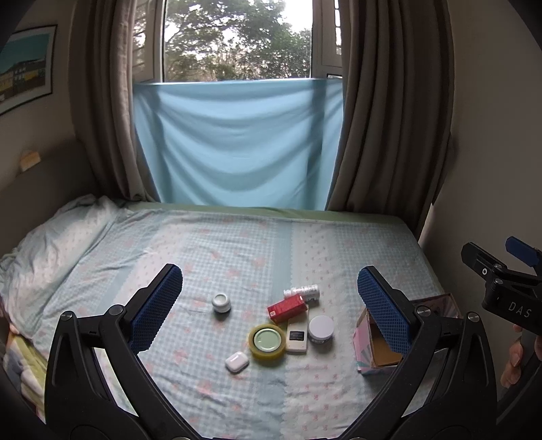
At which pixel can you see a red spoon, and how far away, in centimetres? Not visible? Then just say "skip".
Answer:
skip
